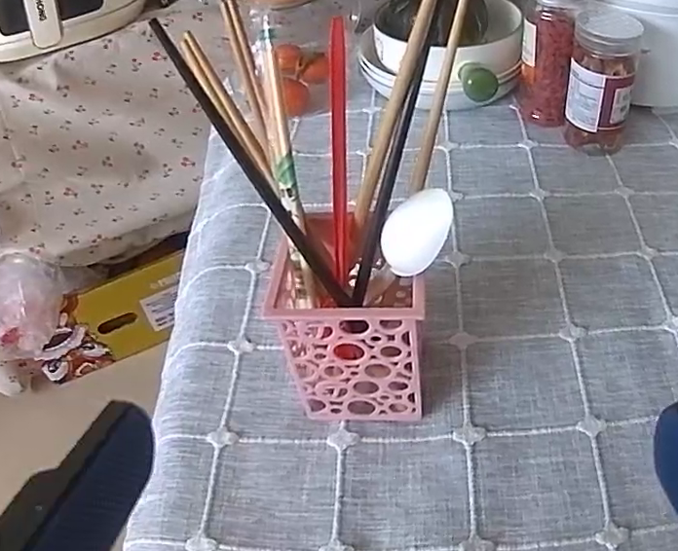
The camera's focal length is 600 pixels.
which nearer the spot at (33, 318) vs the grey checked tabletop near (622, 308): grey checked tabletop near (622, 308)
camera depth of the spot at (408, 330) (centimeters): 27.6
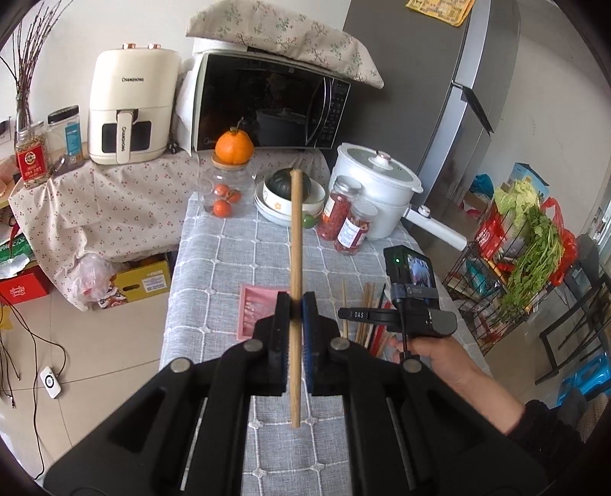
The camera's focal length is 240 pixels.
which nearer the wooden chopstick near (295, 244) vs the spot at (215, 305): wooden chopstick near (295, 244)
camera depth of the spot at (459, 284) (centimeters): 58.3
